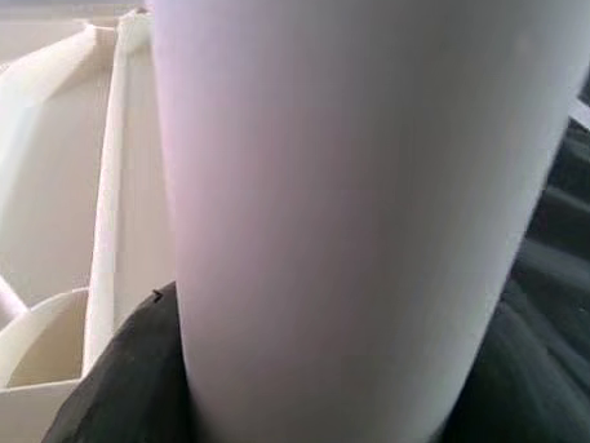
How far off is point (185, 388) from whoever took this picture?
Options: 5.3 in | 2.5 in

2.5 in

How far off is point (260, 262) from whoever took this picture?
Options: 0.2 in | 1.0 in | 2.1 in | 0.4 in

2.1 in

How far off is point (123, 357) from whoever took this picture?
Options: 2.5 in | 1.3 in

2.5 in

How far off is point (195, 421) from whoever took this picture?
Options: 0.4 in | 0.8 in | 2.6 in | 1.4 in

2.6 in

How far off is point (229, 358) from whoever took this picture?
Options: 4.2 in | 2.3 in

2.3 in

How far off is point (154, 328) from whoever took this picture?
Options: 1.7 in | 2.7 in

2.7 in

